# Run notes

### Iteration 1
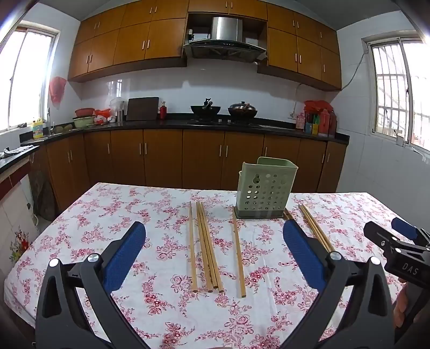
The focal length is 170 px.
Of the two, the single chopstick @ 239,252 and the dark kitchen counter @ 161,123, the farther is the dark kitchen counter.
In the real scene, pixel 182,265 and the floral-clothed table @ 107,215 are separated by 24 cm, point to point.

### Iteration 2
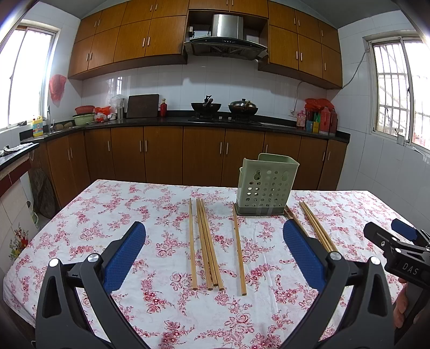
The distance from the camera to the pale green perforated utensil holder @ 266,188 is 38 cm.
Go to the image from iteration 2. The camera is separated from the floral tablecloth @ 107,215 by 34 cm.
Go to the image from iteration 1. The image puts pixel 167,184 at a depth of 164 cm.
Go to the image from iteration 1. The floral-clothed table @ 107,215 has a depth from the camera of 35 cm.
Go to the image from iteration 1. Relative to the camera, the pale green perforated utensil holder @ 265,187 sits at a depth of 38 cm.
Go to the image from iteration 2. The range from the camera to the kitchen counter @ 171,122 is 143 cm.
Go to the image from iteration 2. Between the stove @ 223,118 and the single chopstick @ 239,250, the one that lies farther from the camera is the stove.
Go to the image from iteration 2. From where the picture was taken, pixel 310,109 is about 183 cm away.
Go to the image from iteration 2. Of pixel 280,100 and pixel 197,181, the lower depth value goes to pixel 197,181.
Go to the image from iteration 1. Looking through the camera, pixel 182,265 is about 26 cm away.
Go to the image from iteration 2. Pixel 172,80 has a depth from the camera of 178 cm.
